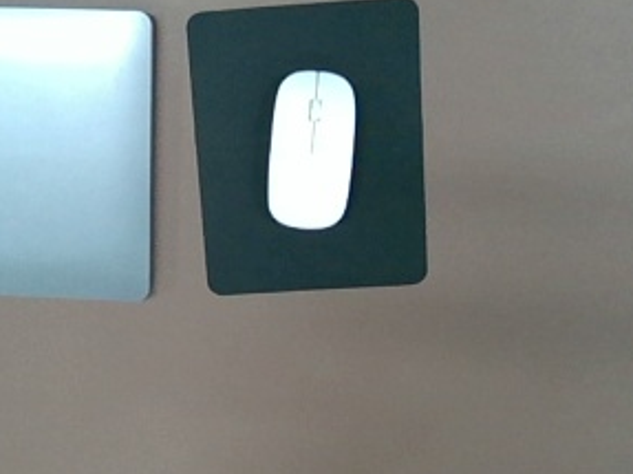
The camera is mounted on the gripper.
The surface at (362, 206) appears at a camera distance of 636 mm.
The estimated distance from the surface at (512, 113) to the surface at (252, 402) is 292 mm.
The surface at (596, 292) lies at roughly 656 mm from the camera.
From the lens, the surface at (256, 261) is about 642 mm away.
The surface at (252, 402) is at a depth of 666 mm.
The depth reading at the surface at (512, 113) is 626 mm.
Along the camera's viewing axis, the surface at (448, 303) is 654 mm out.
